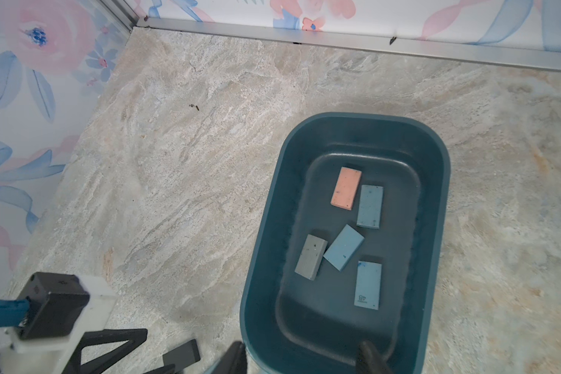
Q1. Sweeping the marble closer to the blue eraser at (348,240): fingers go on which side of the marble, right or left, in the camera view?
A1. Right.

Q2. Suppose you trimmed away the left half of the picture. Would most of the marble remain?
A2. Yes.

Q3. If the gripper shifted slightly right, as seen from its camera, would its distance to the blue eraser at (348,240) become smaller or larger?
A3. Smaller.

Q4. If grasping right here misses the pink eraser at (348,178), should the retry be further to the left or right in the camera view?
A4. Right.

